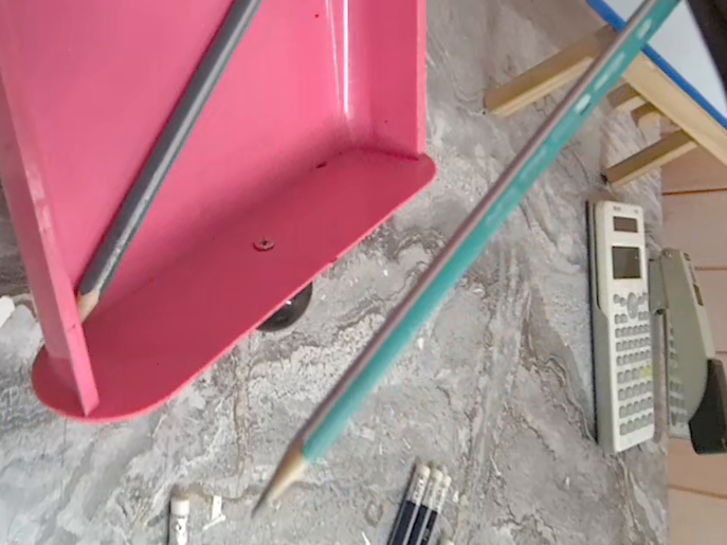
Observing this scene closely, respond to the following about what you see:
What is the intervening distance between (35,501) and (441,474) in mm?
232

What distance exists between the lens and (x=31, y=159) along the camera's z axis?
0.458 ft

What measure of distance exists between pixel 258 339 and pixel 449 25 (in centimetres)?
22.1

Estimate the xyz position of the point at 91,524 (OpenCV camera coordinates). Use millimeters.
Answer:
(-94, 80, 237)

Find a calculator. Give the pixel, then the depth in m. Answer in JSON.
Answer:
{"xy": [624, 333], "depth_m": 0.578}

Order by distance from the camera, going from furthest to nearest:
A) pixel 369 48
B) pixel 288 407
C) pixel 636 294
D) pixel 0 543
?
pixel 636 294 → pixel 288 407 → pixel 369 48 → pixel 0 543

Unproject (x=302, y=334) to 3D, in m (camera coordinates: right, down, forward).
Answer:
(-0.030, 0.025, 0.321)

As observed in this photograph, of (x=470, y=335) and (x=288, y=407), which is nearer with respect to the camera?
(x=288, y=407)

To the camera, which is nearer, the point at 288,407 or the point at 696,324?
the point at 288,407

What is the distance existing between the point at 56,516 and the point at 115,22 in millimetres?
150

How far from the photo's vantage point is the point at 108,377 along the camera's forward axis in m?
0.186

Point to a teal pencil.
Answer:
(474, 243)

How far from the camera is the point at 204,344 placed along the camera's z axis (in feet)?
0.655

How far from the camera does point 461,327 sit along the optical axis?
0.428 metres

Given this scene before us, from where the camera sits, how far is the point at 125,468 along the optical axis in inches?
9.76

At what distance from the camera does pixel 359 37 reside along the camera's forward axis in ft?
0.884

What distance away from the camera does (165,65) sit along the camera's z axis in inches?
7.90

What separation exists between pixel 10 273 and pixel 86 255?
38 mm

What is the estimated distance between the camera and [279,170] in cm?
26.3
